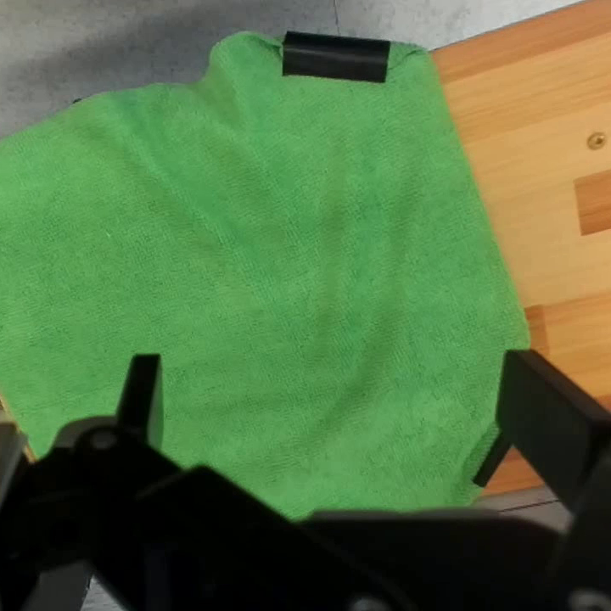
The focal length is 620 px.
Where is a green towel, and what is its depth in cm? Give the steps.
Position in the image: (234, 227)
Edges: (1, 394), (486, 220)
Size in the image = sqrt((486 - 1)**2 + (394 - 220)**2) = 515 px
Physical size ~ 29.4 cm
Distance = focal length * physical size / size in the image = 620 * 29.4 / 515 = 35.4 cm
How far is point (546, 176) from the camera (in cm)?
31.0
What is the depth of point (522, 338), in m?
0.332
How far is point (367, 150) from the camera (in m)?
0.313
